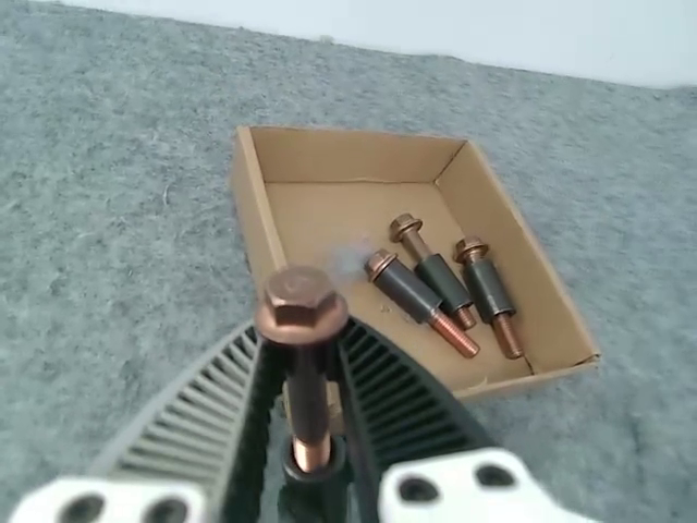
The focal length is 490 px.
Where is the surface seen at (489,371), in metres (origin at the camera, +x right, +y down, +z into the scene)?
(0.092, 0.069, 0.306)

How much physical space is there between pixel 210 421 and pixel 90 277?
0.620 feet

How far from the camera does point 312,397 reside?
0.409 ft

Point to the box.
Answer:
(253, 208)

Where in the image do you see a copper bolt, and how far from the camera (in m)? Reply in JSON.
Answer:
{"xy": [302, 308], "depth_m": 0.110}

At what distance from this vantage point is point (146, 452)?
0.08 metres

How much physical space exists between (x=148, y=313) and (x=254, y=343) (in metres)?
0.15

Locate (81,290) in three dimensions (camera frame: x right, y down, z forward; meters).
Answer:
(-0.128, 0.015, 0.244)

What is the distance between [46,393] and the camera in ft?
0.71

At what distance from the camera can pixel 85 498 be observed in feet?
0.23

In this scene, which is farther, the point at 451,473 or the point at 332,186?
the point at 332,186

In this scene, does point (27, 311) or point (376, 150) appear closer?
point (27, 311)

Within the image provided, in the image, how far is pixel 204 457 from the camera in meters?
0.08

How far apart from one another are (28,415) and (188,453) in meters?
0.17

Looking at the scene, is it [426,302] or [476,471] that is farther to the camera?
[426,302]

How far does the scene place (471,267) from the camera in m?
0.33

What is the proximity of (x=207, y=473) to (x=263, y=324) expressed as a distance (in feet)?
0.13

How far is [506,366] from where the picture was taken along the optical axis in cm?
31.0

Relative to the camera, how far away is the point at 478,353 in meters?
0.31
